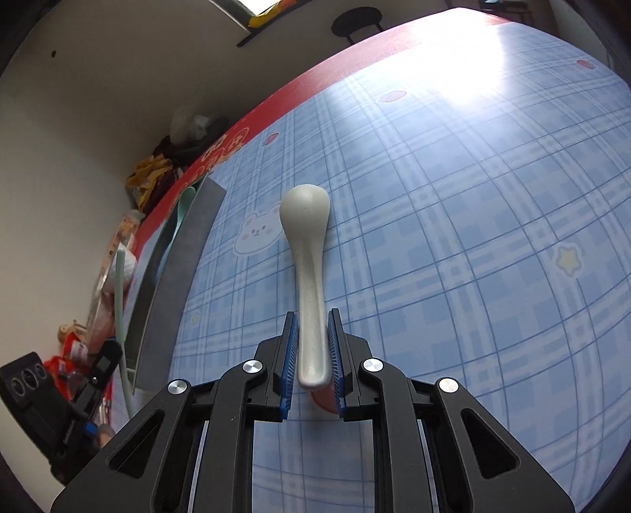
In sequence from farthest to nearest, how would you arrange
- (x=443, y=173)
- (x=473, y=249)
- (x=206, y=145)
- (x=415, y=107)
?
(x=206, y=145)
(x=415, y=107)
(x=443, y=173)
(x=473, y=249)

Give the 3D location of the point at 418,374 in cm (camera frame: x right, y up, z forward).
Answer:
(4.7, -4.9, 9.2)

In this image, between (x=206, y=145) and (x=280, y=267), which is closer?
(x=280, y=267)

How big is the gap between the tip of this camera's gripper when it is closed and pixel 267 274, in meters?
0.068

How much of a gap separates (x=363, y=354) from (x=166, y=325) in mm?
225

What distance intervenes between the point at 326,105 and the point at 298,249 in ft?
0.732

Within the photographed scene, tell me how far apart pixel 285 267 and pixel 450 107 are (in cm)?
18.5

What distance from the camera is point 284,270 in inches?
6.78

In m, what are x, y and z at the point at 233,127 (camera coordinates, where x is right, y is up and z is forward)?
(-0.189, 0.329, 0.511)

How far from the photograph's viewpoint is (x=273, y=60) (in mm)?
865

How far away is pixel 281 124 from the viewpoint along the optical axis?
31.5 centimetres

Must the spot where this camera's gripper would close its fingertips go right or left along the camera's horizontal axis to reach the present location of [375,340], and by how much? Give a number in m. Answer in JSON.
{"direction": "right", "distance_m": 0.030}

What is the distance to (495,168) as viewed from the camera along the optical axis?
104 mm

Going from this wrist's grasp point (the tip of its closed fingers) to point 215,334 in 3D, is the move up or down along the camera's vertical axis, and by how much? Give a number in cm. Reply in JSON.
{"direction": "down", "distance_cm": 2.5}

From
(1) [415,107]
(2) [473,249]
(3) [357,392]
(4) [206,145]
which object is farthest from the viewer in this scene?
(4) [206,145]

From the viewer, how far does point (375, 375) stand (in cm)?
7.2

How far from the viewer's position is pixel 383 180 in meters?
0.154

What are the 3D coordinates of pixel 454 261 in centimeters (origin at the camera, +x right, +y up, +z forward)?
(6.9, 0.0, 10.4)

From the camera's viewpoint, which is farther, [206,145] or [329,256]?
[206,145]

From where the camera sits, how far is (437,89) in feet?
0.525

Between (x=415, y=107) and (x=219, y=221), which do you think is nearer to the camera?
(x=415, y=107)

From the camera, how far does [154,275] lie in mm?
291

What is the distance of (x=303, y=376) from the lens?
9.9 cm

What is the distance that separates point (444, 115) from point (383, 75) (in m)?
0.141

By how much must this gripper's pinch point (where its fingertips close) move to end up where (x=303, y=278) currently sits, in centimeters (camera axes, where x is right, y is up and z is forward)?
(-0.5, 2.8, 0.6)

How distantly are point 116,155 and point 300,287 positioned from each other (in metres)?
1.392

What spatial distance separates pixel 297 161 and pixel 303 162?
1.1cm
